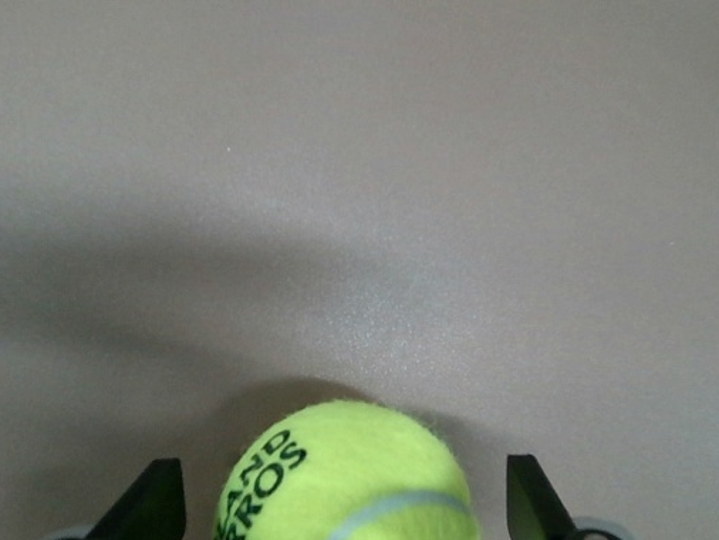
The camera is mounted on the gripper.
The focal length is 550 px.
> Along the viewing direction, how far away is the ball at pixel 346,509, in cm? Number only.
11.9
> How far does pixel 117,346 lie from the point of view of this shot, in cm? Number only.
16.5
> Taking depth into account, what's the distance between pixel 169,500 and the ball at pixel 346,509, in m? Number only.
0.051
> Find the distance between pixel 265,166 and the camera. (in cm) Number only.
17.5
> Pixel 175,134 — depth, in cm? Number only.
17.1
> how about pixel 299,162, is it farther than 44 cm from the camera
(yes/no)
no
